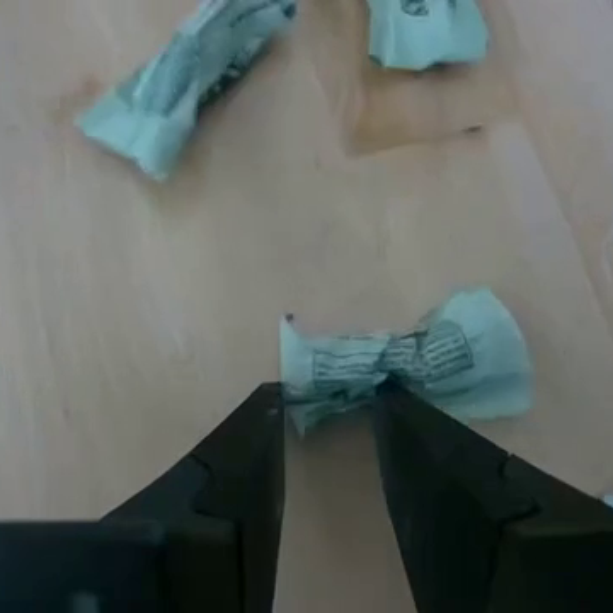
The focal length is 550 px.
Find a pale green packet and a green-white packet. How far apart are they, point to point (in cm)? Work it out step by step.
Pale green packet: pixel (457, 360), depth ~ 10.4 cm
Green-white packet: pixel (138, 120), depth ~ 11.6 cm
Offset across the image ~ 8.0 cm
Depth offset = 11.6 - 10.4 = 1.2 cm
Total distance = sqrt(offset across the image**2 + depth offset**2) = sqrt(8.0**2 + 1.2**2) = 8.1 cm
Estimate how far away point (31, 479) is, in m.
0.107
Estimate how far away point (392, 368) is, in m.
0.103
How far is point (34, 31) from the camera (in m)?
0.129
